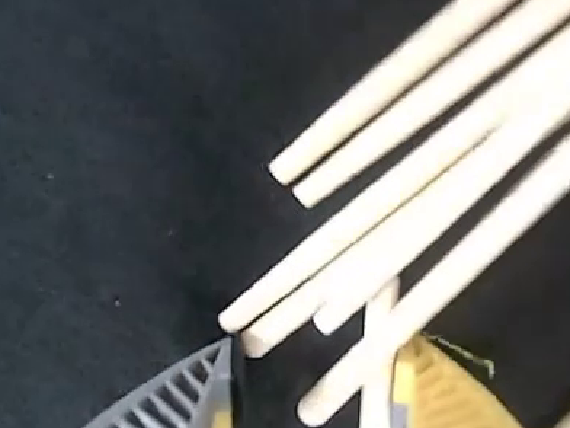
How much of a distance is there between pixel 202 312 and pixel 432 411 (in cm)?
4.3

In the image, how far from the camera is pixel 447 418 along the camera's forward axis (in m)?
0.098

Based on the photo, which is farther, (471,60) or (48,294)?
(48,294)

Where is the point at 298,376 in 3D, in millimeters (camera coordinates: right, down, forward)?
(2, 29, 118)

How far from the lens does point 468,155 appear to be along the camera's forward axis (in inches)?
4.00

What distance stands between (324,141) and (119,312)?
0.049 metres

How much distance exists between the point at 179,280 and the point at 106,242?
14 mm

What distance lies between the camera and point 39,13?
0.105 meters

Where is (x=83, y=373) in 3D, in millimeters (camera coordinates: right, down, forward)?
(-38, 30, 123)

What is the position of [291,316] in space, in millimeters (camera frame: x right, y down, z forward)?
(1, 18, 113)

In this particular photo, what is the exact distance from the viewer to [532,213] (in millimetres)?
101

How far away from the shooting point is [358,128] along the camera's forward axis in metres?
0.105

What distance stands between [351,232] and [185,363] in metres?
0.036

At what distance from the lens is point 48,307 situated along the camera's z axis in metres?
0.120

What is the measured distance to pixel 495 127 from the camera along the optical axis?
0.100 metres

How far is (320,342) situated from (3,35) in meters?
0.073

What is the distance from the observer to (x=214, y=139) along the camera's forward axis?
10.8cm

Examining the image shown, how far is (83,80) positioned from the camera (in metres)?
0.108

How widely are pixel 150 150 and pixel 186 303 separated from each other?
0.028m

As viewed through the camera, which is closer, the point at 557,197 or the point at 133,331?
the point at 557,197

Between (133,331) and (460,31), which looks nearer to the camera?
(460,31)
